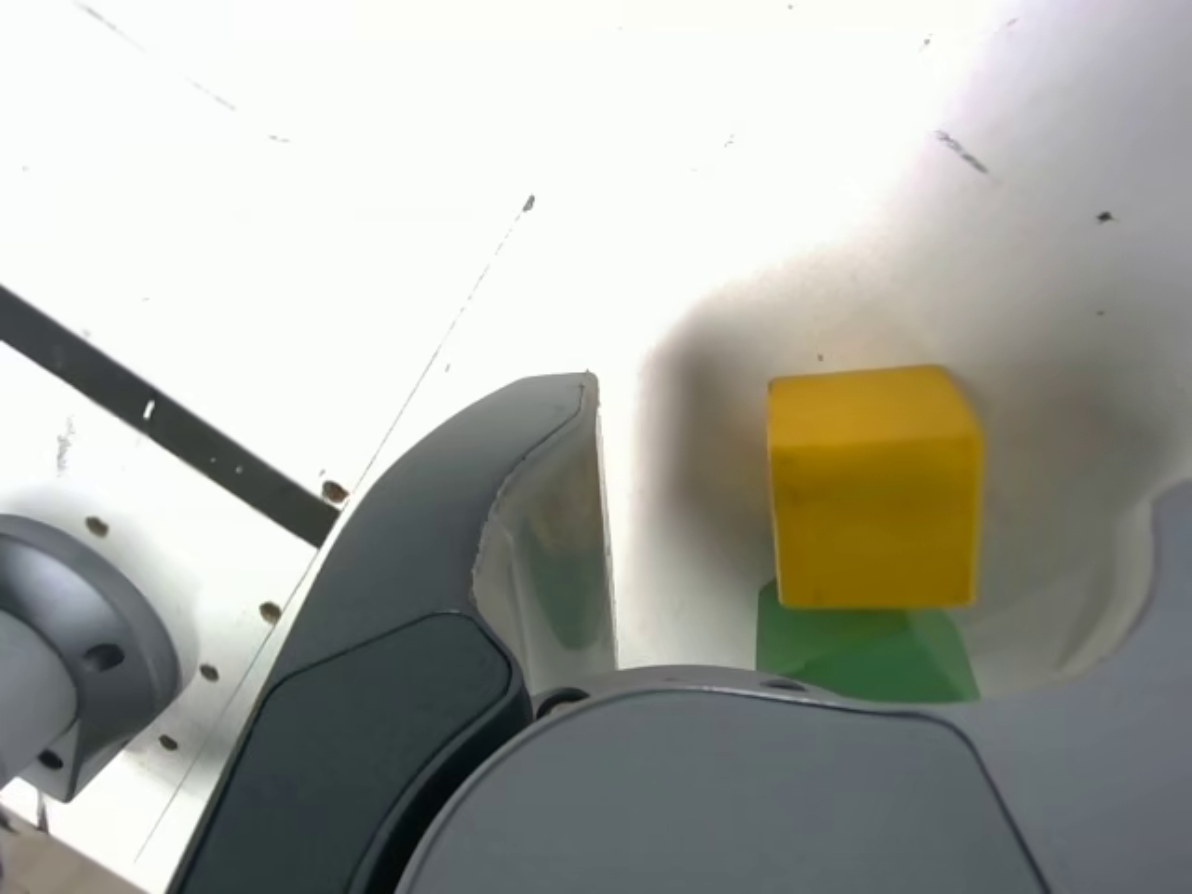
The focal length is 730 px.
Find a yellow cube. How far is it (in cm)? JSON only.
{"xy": [876, 447], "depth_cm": 14.1}
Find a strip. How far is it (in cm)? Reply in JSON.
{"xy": [43, 339], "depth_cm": 22.8}
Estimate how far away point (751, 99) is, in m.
0.155
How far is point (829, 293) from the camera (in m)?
0.169
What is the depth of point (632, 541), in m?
0.211
